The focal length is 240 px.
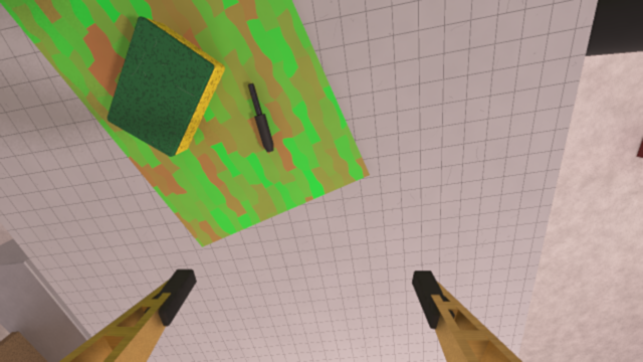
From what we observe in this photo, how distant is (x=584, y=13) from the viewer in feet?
0.69

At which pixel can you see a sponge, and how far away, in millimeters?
(163, 87), 212 millimeters

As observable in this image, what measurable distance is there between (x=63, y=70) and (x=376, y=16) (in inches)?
12.01

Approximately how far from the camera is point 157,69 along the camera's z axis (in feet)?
0.68

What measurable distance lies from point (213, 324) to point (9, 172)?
0.32 m

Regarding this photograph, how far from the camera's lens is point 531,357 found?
156.9 cm

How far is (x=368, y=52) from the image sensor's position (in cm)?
22.6

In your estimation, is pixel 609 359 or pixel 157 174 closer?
pixel 157 174

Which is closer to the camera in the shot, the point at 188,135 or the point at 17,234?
the point at 188,135

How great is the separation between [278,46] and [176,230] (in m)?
0.26

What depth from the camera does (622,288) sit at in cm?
132.3

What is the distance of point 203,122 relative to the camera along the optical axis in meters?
0.25

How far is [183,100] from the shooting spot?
8.50 inches

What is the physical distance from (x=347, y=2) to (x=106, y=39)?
22.5 centimetres

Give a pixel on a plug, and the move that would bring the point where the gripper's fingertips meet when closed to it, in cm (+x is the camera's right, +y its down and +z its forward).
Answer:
[261,121], offset (-5.2, -9.9, 13.8)

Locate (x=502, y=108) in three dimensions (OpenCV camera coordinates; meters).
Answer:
(0.182, -0.073, 0.242)

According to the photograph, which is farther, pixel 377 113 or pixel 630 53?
pixel 630 53

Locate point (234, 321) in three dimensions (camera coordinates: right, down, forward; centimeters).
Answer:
(-13.5, 21.8, 37.4)

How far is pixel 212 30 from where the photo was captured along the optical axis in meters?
0.22
